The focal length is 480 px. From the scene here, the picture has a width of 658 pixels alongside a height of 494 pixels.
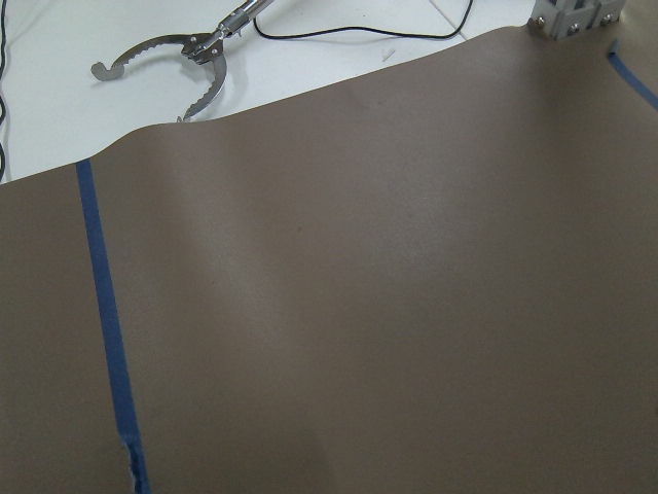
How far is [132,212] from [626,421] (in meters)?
0.305

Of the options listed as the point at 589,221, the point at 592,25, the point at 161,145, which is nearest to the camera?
the point at 589,221

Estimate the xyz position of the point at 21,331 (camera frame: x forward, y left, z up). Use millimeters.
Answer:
(270, 175, -47)

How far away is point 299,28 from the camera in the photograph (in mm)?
583

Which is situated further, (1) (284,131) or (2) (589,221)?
(1) (284,131)

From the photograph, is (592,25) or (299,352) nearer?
(299,352)

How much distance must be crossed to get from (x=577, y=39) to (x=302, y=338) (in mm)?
327

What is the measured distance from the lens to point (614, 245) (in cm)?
28.6

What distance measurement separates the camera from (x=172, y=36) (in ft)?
1.807

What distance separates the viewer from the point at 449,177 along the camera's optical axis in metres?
0.318

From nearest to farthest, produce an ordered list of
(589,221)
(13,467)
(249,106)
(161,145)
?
1. (13,467)
2. (589,221)
3. (161,145)
4. (249,106)

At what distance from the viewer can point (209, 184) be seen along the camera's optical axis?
1.057 ft

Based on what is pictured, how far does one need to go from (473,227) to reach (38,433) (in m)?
0.265

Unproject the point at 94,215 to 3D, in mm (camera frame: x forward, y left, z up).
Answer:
(311, 153, 22)

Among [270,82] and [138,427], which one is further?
[270,82]

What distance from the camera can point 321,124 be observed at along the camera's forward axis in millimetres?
349

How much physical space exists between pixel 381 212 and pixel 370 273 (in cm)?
4.5

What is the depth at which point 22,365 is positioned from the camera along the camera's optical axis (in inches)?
10.21

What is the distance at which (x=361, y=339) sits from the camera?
26.1 centimetres

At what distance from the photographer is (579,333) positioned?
0.258 metres

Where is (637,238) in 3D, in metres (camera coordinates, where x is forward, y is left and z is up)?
(0.288, -0.186, 0.007)

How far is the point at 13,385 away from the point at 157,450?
90 mm

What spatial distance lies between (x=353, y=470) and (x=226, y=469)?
6.0cm
